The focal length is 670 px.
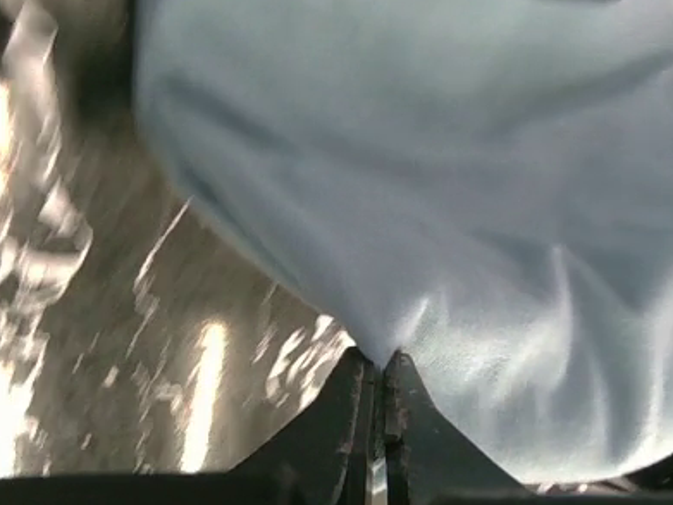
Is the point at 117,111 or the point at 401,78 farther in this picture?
the point at 401,78

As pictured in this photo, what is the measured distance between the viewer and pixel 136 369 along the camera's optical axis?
254 millimetres

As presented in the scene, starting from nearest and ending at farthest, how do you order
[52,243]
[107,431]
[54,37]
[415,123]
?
[54,37]
[52,243]
[415,123]
[107,431]

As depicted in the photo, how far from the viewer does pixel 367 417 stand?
102mm

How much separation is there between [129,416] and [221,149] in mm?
129

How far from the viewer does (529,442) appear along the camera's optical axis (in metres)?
0.165

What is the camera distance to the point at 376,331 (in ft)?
0.442

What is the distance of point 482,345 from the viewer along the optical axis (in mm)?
157

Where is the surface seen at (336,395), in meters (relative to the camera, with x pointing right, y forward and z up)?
(0.000, 0.107, -0.023)

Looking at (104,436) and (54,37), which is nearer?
(54,37)

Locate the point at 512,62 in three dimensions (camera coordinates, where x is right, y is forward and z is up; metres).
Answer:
(0.064, 0.240, 0.068)

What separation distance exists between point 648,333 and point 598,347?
1.7cm

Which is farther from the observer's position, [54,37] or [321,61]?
[321,61]

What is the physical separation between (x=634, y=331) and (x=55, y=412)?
0.643ft

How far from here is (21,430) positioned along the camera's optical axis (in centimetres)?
23.8

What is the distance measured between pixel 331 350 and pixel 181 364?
0.077m

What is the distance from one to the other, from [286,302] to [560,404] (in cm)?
13.7

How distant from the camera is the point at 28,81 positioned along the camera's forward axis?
18.1cm

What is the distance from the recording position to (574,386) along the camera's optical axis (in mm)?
176

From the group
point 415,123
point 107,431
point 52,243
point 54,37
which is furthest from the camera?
point 107,431

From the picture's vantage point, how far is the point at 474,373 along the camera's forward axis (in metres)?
0.156

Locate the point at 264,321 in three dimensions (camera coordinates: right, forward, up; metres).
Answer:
(-0.029, 0.280, -0.028)

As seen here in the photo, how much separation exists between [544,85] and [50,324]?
19.3cm
